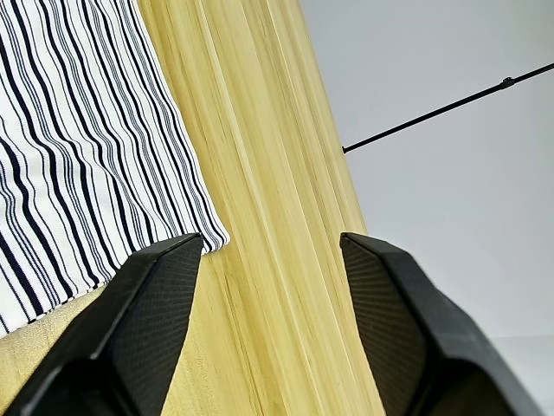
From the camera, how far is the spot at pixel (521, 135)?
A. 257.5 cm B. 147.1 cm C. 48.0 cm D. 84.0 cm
D

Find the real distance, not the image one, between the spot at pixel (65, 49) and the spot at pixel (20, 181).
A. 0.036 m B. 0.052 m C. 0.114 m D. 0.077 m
C

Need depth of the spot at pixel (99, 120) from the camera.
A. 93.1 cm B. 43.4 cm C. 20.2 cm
C

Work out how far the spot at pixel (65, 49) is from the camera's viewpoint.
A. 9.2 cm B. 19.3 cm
B

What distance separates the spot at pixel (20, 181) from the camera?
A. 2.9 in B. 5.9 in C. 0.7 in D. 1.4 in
B

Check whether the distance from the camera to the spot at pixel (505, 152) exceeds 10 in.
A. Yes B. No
A

